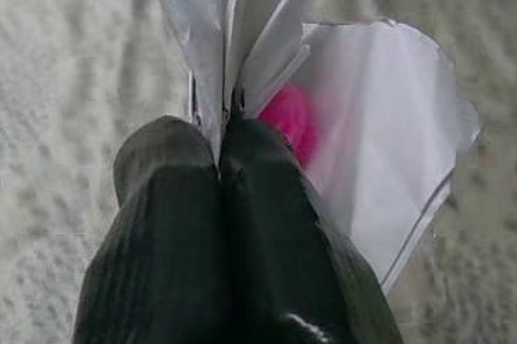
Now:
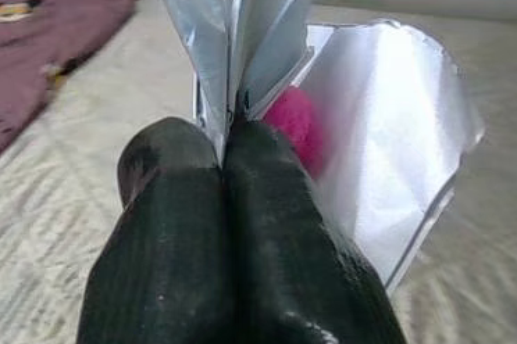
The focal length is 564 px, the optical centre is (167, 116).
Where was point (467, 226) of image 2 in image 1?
out of view
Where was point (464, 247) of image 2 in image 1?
out of view
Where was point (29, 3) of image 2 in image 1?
out of view
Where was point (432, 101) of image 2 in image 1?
moved
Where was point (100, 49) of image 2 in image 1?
out of view
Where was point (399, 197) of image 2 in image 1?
moved
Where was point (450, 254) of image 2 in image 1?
out of view
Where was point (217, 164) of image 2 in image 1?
on the gripper
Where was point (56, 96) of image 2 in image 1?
out of view
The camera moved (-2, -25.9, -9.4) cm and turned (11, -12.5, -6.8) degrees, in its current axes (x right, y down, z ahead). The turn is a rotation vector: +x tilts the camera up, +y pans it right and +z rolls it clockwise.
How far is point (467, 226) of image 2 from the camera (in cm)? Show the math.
In image 1: out of view, so can't triangulate
Estimated depth: about 65.7 cm
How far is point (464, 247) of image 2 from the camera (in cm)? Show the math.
In image 1: out of view, so can't triangulate
Estimated depth: about 63.0 cm
